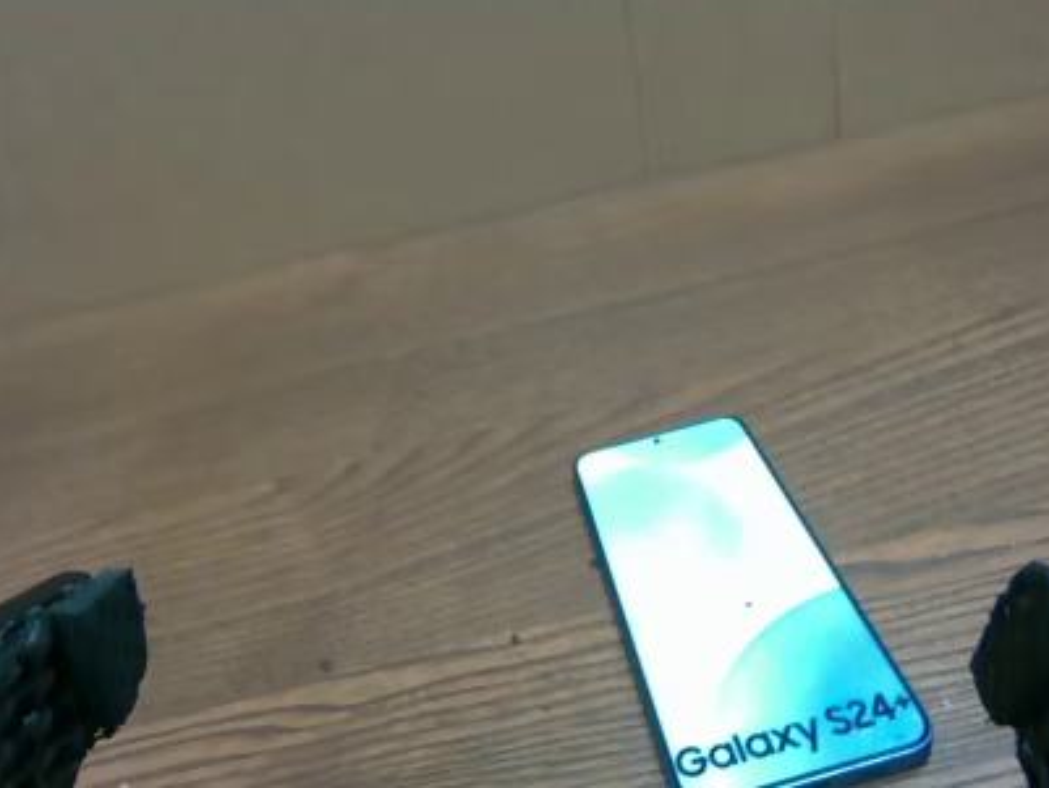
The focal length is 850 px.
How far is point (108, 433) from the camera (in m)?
0.468
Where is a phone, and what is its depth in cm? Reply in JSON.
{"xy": [786, 708], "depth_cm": 24.8}
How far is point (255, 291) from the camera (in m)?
0.593
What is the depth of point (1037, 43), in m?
0.627
